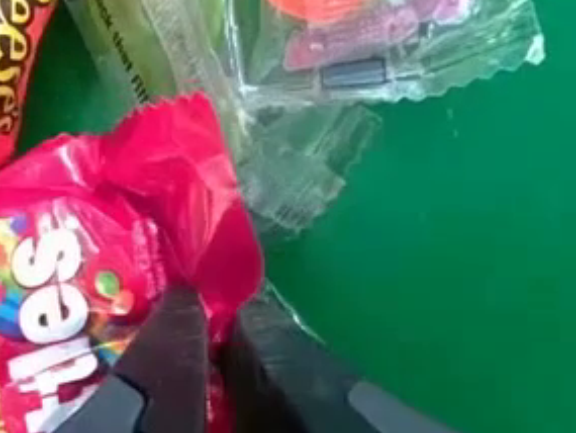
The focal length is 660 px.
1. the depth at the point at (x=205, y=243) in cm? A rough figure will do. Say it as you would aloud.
Nine centimetres
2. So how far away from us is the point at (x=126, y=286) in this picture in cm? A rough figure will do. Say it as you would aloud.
Nine centimetres
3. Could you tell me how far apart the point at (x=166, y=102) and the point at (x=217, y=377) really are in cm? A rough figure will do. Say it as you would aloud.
Four centimetres
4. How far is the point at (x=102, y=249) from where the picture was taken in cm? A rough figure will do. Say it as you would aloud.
Nine centimetres
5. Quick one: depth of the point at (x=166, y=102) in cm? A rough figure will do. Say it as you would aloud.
Nine centimetres
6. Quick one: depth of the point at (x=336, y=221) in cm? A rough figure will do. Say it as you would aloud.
Nine centimetres
